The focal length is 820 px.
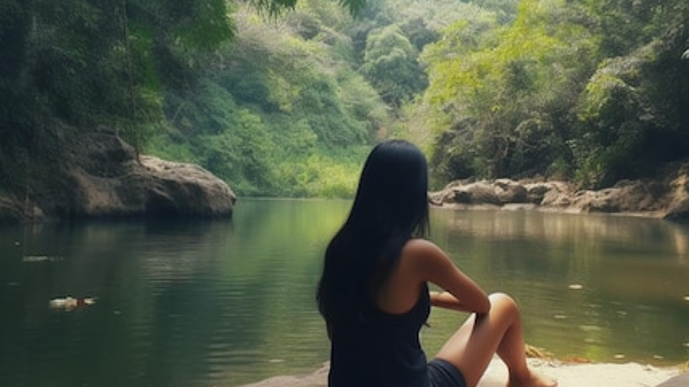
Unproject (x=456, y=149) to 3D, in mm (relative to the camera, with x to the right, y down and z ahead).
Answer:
(4277, -1692, 31266)

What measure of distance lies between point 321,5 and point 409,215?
42.8m

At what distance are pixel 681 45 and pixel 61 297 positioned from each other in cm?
1787

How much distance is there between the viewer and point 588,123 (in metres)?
25.0

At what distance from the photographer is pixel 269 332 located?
19.4ft

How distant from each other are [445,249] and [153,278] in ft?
15.4

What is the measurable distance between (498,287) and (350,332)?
5.44 meters

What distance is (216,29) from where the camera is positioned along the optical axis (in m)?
3.30

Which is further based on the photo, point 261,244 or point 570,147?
point 570,147

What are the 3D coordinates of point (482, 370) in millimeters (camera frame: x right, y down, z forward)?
(526, 674, 3129)

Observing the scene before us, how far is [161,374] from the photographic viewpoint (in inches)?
188

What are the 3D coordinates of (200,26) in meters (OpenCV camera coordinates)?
(-0.57, -0.66, 3.30)

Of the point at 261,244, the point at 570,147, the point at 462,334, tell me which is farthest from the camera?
the point at 570,147

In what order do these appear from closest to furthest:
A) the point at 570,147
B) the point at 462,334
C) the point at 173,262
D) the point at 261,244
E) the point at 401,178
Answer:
the point at 401,178 < the point at 462,334 < the point at 173,262 < the point at 261,244 < the point at 570,147

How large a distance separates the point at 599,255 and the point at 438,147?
2240cm

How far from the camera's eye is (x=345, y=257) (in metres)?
2.75

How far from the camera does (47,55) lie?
14.0m

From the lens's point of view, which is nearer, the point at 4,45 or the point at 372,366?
the point at 372,366

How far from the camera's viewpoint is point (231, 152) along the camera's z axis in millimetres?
39643

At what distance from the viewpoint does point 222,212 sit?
18.3 metres

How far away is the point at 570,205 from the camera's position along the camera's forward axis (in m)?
23.1

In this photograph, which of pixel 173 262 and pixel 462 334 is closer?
pixel 462 334

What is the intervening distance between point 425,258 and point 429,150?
102ft
